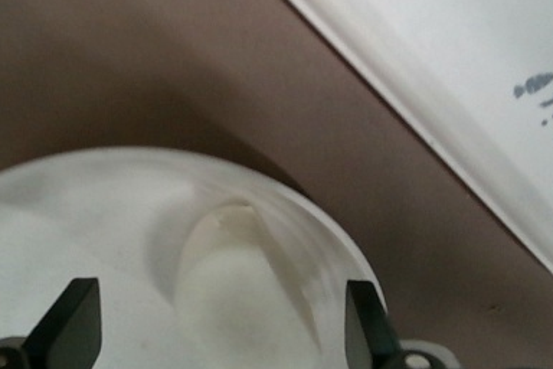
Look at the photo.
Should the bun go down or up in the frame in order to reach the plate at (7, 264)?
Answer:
Up.
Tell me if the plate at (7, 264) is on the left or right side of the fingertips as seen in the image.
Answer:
Left.
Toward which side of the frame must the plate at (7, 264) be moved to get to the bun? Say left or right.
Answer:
Right.
